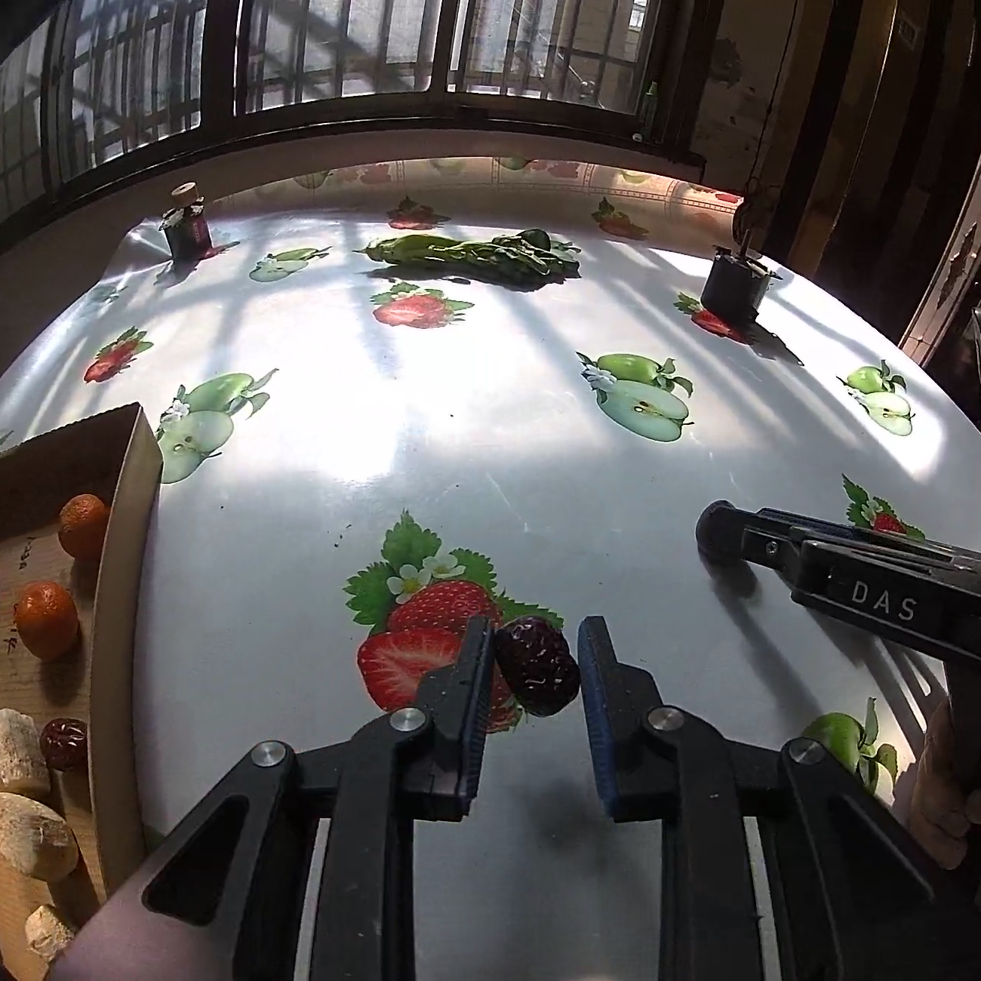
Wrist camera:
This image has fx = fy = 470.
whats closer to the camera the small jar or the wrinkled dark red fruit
wrinkled dark red fruit

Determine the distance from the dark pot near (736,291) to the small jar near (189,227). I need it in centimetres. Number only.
60.6

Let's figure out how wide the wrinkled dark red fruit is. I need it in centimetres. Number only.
1.9

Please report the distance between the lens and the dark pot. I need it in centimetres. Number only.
36.2

